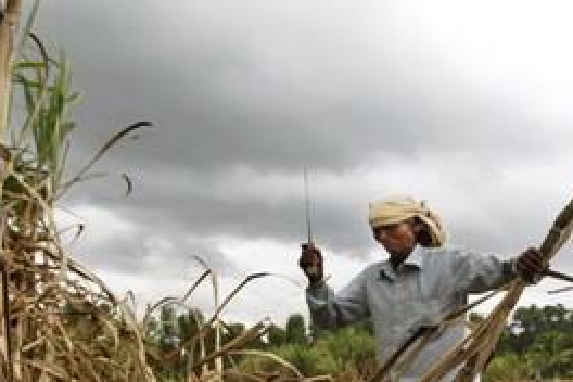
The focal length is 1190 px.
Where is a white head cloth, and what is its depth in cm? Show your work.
Pixel: (404, 213)
Opposite edges: (370, 205), (443, 226)
Apparent size = √((443 − 370)² + (226 − 205)²) = 76 px
Physical size ≈ 29.0 cm
Distance = focal length × physical size / apparent size = 1190 × 29.0 / 76 = 454.1 cm
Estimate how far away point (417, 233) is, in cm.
454.4
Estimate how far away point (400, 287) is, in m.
4.529
